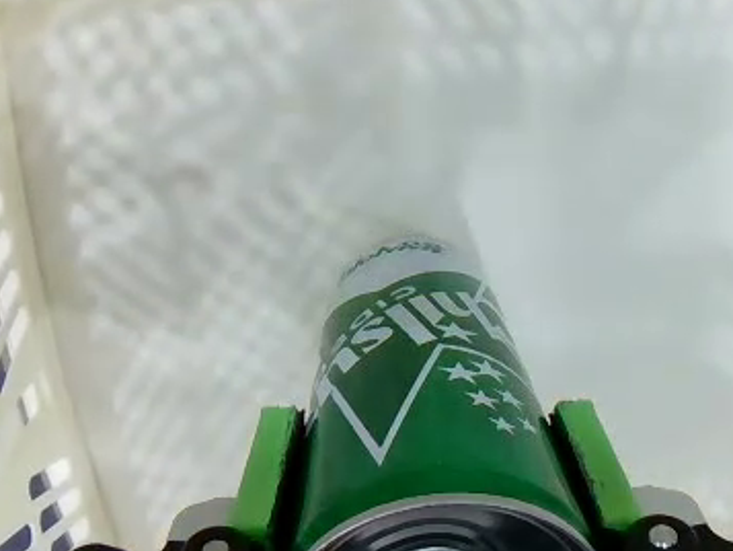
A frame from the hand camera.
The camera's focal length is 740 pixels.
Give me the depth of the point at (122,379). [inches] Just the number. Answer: 9.2
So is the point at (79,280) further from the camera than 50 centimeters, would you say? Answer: no
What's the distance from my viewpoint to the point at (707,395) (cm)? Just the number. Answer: 25.1
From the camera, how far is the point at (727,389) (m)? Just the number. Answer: 0.252
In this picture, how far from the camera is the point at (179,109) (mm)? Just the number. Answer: 209
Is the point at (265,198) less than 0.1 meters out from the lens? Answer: no
